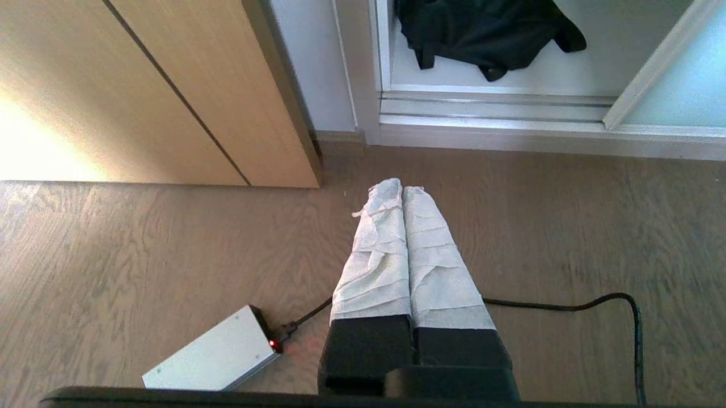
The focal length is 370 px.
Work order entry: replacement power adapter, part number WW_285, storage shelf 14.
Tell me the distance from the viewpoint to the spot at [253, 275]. It's 29.6 inches away.
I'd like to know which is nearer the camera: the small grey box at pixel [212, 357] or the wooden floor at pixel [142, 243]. The small grey box is closer to the camera.
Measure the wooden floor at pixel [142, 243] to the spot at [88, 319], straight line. Roughly 7.0 inches.
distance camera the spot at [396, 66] About 33.3 inches.
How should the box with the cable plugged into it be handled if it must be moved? Unplug the cable gently by its connector before lifting the box, so that neither is strained.
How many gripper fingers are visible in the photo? Two gripper fingers
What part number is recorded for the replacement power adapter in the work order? WW_285
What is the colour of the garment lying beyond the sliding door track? The garment is black.
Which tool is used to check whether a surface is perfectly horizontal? A spirit level
